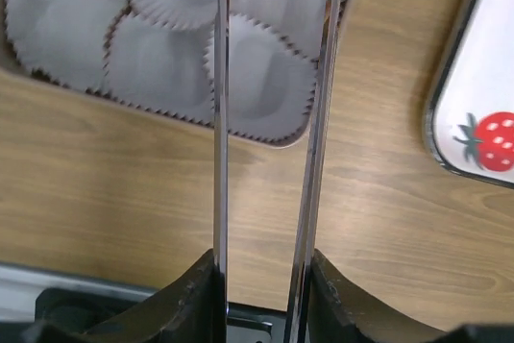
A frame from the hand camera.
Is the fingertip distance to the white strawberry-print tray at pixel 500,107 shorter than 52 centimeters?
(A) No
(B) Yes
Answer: (B) Yes
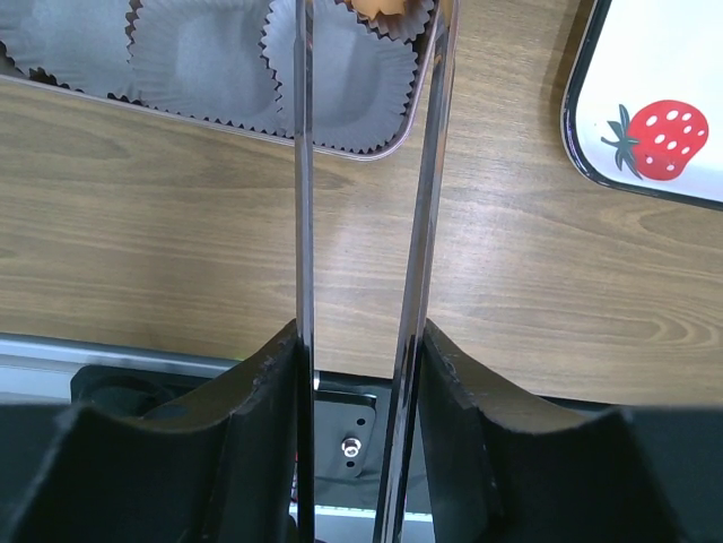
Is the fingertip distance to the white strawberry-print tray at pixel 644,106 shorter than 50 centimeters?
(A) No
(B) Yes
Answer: (B) Yes
